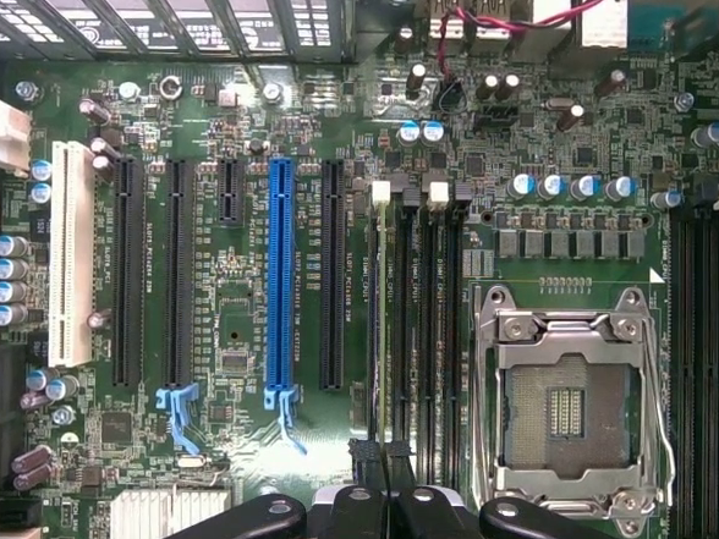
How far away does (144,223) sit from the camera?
0.640ft

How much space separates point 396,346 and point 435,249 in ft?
0.138

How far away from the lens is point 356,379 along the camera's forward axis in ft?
0.640

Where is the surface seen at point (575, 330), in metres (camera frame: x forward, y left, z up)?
(0.191, -0.086, -0.024)

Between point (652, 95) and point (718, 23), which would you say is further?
point (652, 95)

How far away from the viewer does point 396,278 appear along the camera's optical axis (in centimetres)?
19.5

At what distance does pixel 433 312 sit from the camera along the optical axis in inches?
7.66

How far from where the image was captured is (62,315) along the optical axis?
0.180 meters

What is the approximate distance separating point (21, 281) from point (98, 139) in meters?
0.066

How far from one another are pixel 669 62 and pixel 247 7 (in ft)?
0.567

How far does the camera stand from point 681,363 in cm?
19.6

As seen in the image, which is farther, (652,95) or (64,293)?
(652,95)

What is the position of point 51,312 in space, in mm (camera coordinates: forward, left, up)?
(179, 116, -16)

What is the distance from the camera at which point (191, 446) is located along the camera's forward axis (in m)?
0.178

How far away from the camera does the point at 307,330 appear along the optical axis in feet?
0.640

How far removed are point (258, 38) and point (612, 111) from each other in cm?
14.6

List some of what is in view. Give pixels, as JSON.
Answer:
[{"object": "ram", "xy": [383, 320]}]
